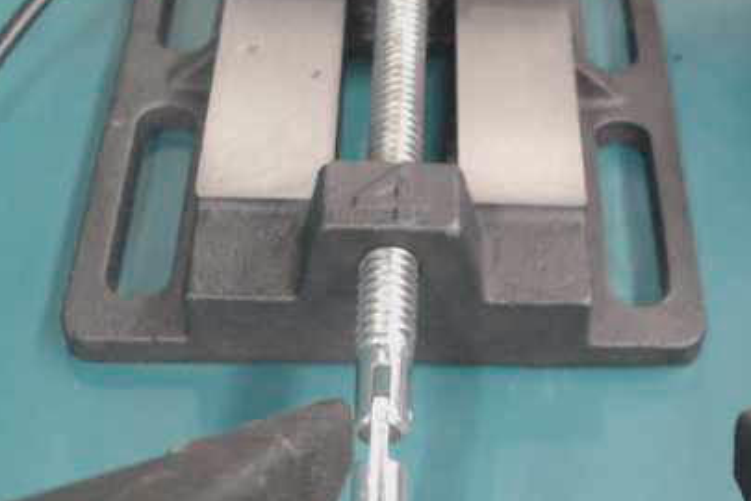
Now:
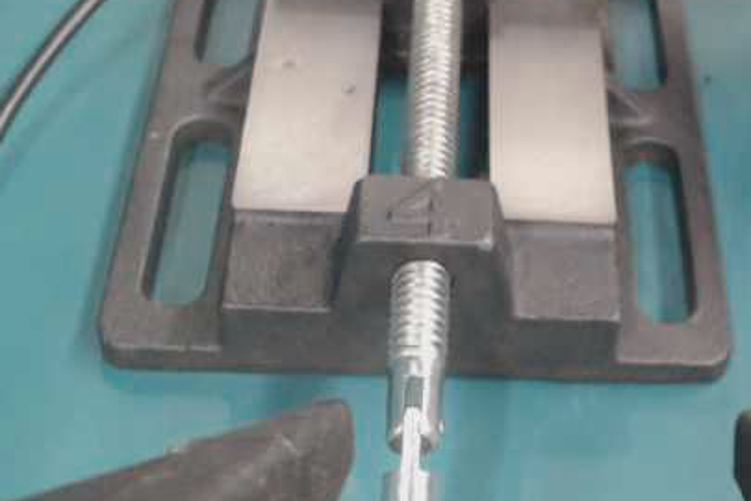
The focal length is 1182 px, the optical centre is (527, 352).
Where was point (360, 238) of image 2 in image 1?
[326, 225]
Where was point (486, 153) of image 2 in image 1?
[454, 136]
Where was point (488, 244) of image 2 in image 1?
[456, 229]
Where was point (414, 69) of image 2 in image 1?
[380, 52]
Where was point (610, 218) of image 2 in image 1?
[581, 200]
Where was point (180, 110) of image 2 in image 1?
[144, 97]
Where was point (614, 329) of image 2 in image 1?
[586, 312]
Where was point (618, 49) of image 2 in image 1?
[587, 28]
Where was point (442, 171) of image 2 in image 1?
[408, 156]
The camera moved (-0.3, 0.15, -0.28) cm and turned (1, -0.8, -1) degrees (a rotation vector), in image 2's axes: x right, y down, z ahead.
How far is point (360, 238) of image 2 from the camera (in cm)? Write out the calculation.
In image 1: (326, 225)
Lens distortion: small
With the camera's turn undone = (326, 225) rotated by (-1, 0.8, 1) degrees = (345, 243)
Disparity in x = 345 - 360 = -15 px
Pixels from centre = 345 - 527 = -182 px
Depth = (focal length · move right - pixels from centre · move ahead) / disparity = (1182 · (-0.3) - (-182) · (-0.28)) / (-15) = (-354.6 - 50.96) / (-15) = -405.56 / (-15) = 27.0 cm
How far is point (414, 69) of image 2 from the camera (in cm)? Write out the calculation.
In image 1: (380, 52)
Lens distortion: small
With the camera's turn undone = (380, 52) rotated by (-1, 0.8, 1) degrees = (402, 72)
Disparity in x = 402 - 414 = -12 px
Pixels from centre = 402 - 527 = -125 px
Depth = (focal length · move right - pixels from centre · move ahead) / disparity = (1182 · (-0.3) - (-125) · (-0.28)) / (-12) = (-354.6 - 35) / (-12) = -389.6 / (-12) = 32.5 cm
